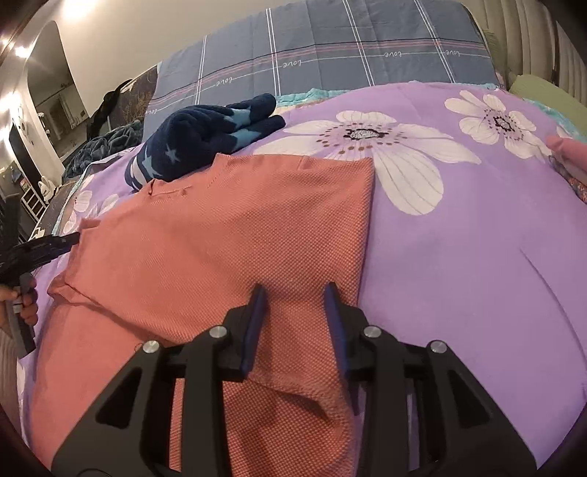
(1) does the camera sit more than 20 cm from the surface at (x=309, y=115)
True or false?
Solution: True.
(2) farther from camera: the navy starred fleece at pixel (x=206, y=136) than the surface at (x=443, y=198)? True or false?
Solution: True.
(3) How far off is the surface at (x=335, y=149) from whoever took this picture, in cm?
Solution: Roughly 19.2 cm.
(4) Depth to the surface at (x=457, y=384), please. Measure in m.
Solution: I'd say 0.047 m.
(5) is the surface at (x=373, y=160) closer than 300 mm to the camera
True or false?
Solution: True.
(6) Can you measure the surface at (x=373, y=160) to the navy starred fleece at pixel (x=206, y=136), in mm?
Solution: ~208 mm
